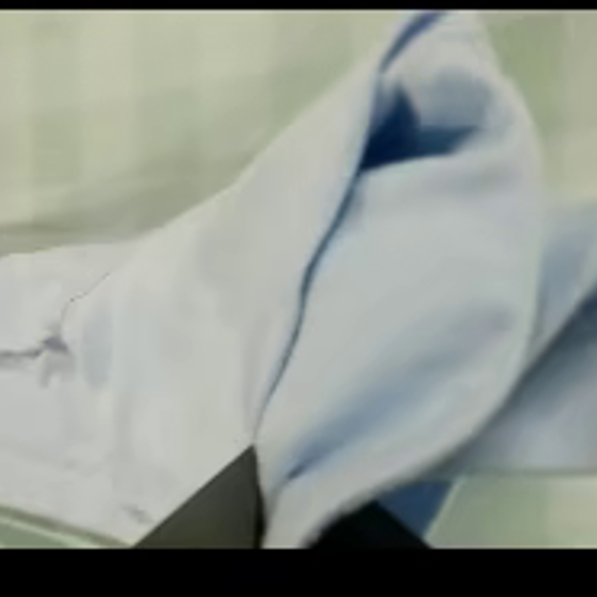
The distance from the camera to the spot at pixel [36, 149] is 38.6 centimeters.
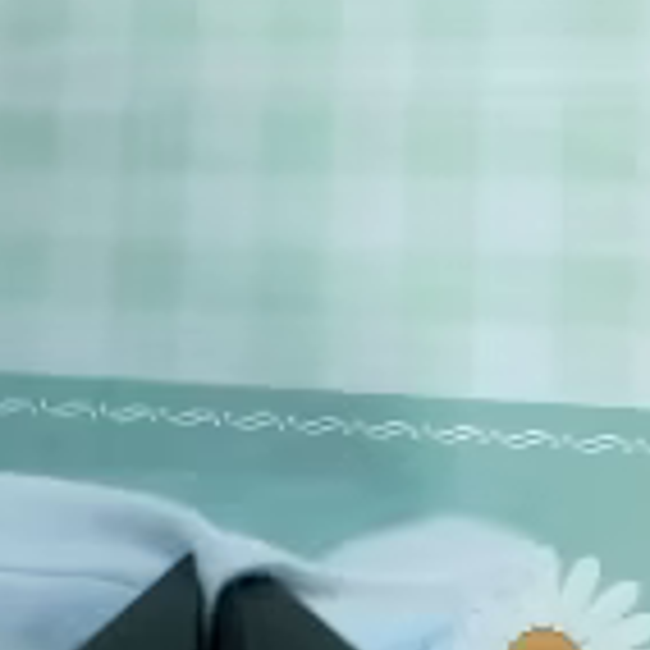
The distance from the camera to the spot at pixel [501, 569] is 53.9 centimeters.
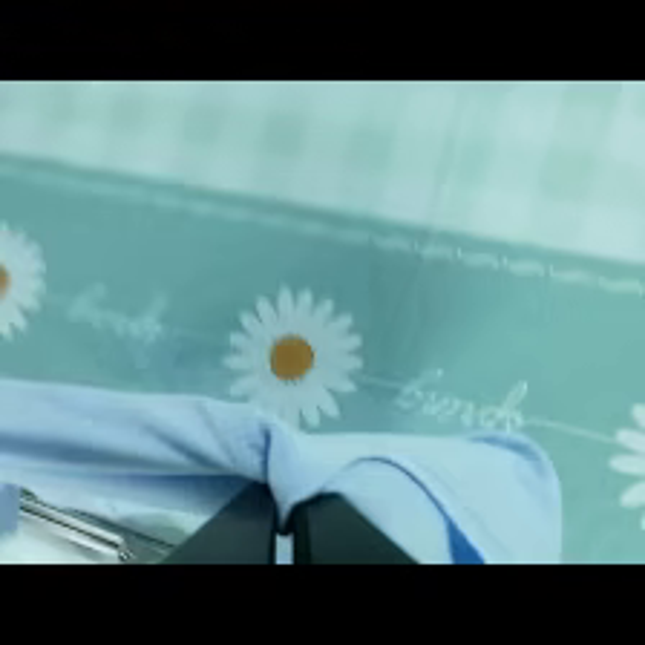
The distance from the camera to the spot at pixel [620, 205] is 48.7 centimeters.
